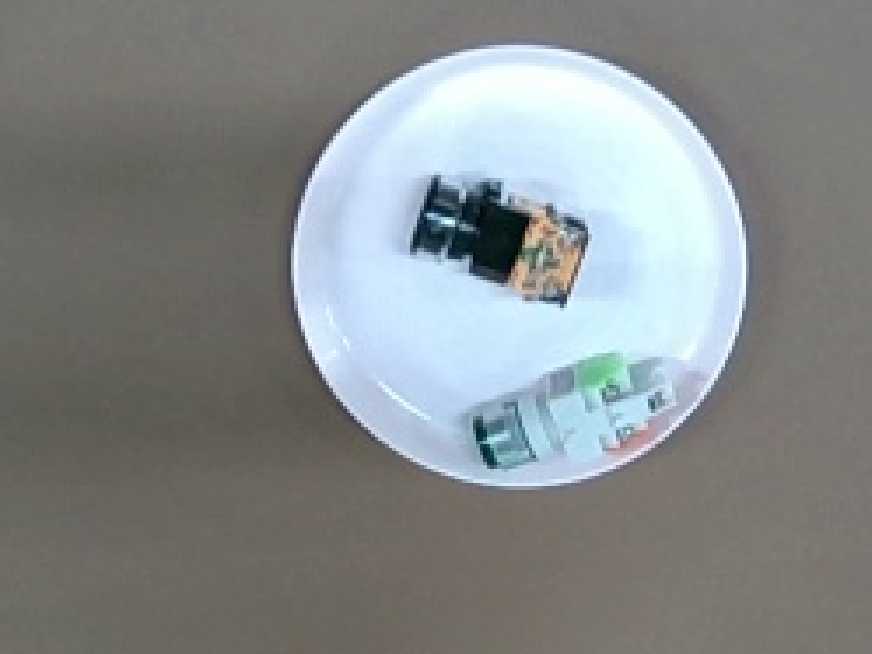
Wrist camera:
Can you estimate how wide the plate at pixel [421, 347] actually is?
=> 18.5 cm
